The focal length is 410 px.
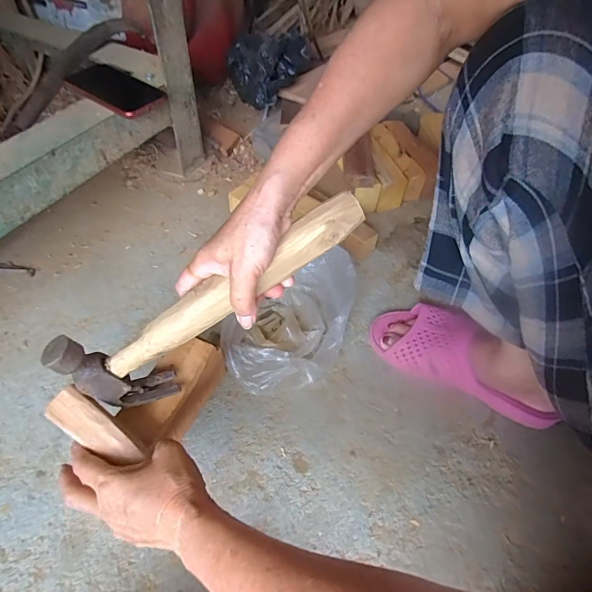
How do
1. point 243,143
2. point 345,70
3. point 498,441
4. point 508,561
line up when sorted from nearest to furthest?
point 345,70, point 508,561, point 498,441, point 243,143

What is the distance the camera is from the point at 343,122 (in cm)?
33.5

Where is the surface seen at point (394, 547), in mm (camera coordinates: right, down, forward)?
(104, 265, 430)

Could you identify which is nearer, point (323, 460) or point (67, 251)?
point (323, 460)

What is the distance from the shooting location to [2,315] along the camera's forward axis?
1.921ft

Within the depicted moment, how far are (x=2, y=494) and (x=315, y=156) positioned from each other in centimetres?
48.1

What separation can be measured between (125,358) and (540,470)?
0.488 m

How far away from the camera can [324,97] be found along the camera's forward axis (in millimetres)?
328

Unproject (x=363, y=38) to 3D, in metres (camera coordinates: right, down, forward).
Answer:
(0.054, -0.203, 0.321)

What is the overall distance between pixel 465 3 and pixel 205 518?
0.411 m

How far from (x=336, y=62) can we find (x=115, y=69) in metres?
0.471

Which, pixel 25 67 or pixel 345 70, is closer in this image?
pixel 345 70

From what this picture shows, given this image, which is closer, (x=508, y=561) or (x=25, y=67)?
(x=508, y=561)

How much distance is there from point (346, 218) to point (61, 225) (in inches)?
22.23

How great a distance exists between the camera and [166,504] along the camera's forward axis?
310 mm

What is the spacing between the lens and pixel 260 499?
451 mm

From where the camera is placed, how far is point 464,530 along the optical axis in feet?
1.458

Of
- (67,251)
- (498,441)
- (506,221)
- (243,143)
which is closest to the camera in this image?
(506,221)

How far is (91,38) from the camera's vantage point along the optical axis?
2.243 feet

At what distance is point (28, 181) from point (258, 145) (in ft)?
1.332

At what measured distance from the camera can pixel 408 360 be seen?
1.737 feet

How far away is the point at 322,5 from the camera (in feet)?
3.796

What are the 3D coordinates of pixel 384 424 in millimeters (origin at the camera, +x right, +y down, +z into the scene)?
(111, 162, 515)
